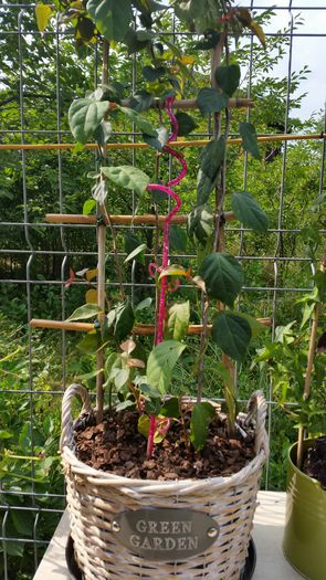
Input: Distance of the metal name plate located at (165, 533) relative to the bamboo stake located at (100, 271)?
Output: 35.0 centimeters
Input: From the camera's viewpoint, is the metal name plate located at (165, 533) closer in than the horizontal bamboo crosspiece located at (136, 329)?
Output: yes
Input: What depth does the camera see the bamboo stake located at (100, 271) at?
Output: 115.8 centimeters
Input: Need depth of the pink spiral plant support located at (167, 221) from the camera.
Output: 111.8 centimeters
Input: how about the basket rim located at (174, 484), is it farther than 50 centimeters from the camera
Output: yes
